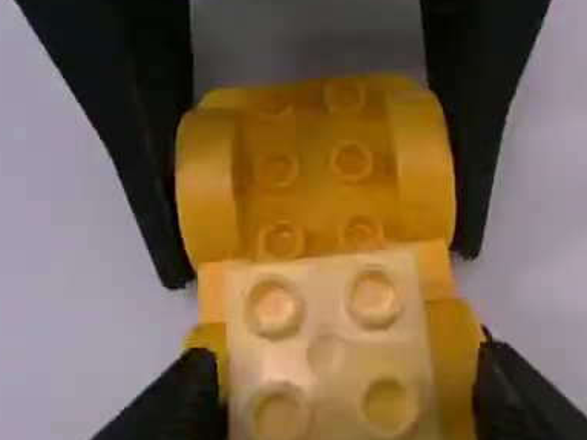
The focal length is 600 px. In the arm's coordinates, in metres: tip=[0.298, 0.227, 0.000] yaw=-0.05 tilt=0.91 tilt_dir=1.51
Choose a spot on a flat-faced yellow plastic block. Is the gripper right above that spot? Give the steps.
Flat-faced yellow plastic block: at (336, 439)
Where the gripper would land: (351, 380)
Offset right in the image ≈ -0.003 m
Offset up in the image ≈ -0.008 m
Image right, in the arm's axes = (cos(yaw), sin(yaw)) = (cos(-0.05), sin(-0.05)) = (0.999, -0.050)
Image up, in the arm's axes = (-sin(yaw), cos(yaw)) = (0.050, 0.999)
Move = offset right * image right + offset up * image up = -0.003 * (0.999, -0.050) + (-0.008) * (0.050, 0.999) = (-0.003, -0.008) m
Target = tip + move = (0.298, 0.227) + (-0.003, -0.008) = (0.295, 0.219) m
Length of the move = sqrt((-0.003)^2 + (-0.008)^2) = 0.009 m
Lined up (within 0.02 m)? 0.009 < 0.02, so yes
